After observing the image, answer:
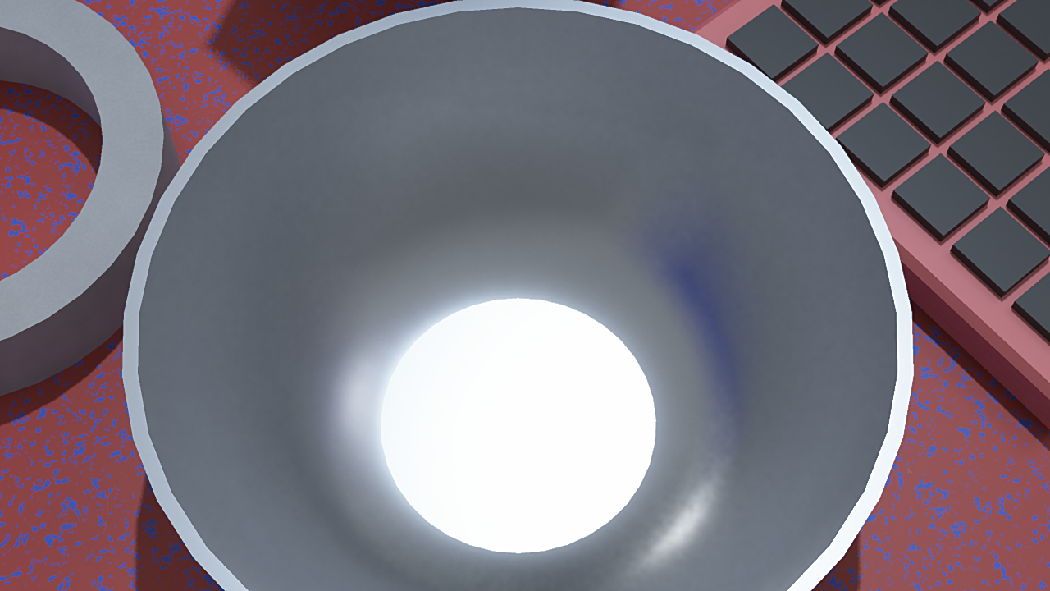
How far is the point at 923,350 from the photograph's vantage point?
1.251ft

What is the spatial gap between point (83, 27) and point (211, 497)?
0.134 metres

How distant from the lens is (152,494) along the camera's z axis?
364 millimetres

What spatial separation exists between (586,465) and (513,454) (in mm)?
17

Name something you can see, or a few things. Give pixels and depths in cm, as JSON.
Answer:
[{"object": "bowl", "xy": [518, 318], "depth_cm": 38.0}]

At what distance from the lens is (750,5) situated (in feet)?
1.345

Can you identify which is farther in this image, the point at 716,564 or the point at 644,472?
the point at 644,472

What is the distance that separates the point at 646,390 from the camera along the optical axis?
372 mm

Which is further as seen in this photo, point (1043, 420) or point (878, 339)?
point (1043, 420)

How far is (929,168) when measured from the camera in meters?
0.384

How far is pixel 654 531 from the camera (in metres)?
0.355

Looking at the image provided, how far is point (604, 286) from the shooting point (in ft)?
1.254

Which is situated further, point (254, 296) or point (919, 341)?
point (919, 341)

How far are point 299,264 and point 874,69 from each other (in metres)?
0.148

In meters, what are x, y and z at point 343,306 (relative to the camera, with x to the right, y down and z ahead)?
(-0.042, 0.003, 0.374)

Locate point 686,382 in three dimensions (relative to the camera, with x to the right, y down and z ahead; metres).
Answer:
(0.037, 0.020, 0.371)

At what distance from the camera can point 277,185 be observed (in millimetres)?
359

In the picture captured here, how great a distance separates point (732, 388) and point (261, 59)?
0.494 ft
